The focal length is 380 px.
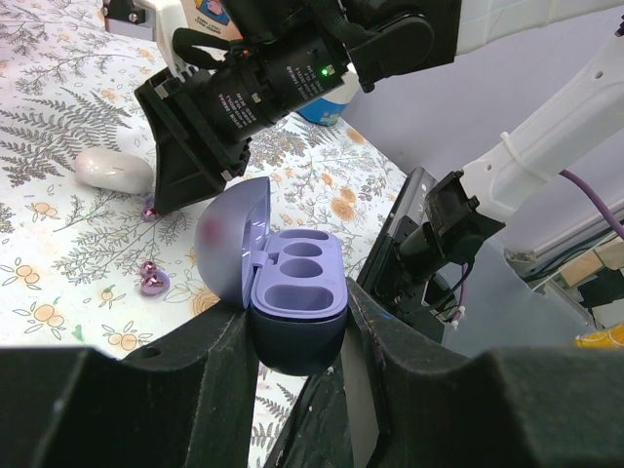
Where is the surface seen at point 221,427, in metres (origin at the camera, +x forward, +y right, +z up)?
(0.074, -0.016, -0.037)

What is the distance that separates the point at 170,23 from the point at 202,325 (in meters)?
0.264

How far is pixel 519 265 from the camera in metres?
0.743

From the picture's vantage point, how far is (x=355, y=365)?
0.091m

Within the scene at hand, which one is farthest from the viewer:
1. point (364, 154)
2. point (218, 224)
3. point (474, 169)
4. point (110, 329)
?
point (364, 154)

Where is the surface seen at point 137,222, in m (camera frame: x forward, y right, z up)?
(0.353, -0.154, 0.014)

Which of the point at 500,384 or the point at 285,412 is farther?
the point at 285,412

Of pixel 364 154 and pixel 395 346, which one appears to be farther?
pixel 364 154

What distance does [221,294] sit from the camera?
0.350ft

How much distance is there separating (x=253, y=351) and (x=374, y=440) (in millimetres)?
49

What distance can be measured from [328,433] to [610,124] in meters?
0.374

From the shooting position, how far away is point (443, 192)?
460 mm

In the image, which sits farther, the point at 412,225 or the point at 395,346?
the point at 412,225

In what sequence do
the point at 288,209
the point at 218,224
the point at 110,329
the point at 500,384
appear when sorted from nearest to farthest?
the point at 500,384 → the point at 218,224 → the point at 110,329 → the point at 288,209

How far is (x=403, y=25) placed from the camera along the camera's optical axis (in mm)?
235

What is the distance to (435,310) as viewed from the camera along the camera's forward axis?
522 mm

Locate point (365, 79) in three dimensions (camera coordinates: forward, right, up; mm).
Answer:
(266, 42, 110)

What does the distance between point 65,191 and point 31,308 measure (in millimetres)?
113

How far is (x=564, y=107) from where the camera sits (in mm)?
349

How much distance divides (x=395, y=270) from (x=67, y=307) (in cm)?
38.1

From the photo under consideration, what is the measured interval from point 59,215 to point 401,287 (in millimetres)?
389

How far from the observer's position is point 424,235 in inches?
19.60

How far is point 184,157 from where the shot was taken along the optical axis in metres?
0.317
